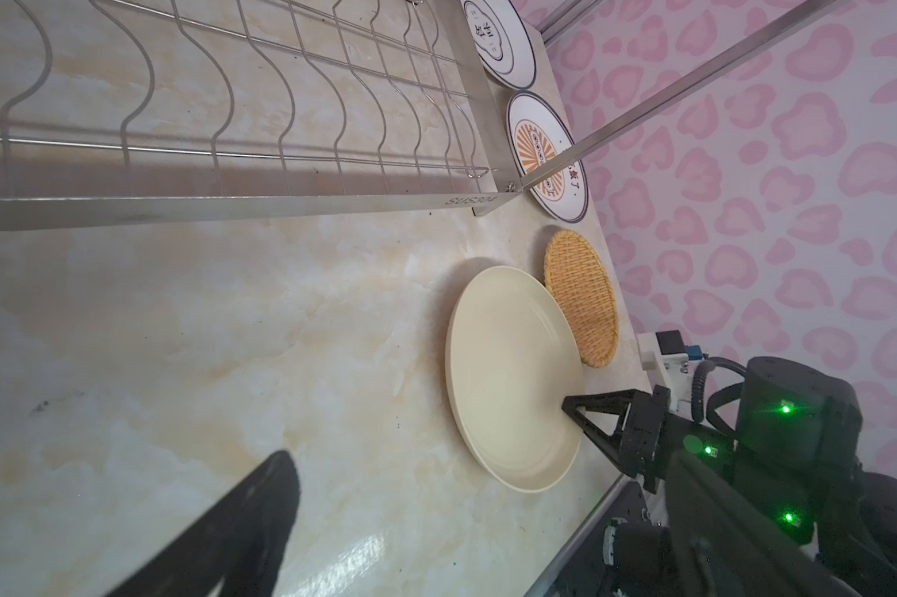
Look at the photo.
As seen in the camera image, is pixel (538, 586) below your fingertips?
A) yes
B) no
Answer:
A
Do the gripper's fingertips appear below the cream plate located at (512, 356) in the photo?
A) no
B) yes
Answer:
B
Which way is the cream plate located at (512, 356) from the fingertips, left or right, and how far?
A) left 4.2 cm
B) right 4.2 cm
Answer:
B
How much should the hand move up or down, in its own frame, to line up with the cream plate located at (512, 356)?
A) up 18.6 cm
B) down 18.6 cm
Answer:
B
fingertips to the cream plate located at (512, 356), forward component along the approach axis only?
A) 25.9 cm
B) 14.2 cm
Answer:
A
